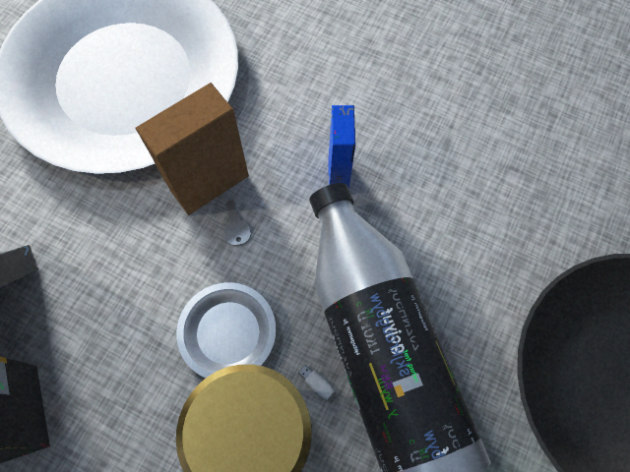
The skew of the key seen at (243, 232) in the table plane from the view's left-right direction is 77 degrees.
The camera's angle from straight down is 20 degrees.
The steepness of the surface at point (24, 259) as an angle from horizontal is 90 degrees.
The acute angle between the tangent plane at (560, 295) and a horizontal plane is 56 degrees.
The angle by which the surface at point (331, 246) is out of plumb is 45 degrees.
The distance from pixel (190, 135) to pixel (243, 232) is 10.2 cm.
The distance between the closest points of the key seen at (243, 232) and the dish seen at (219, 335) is 3.3 cm.
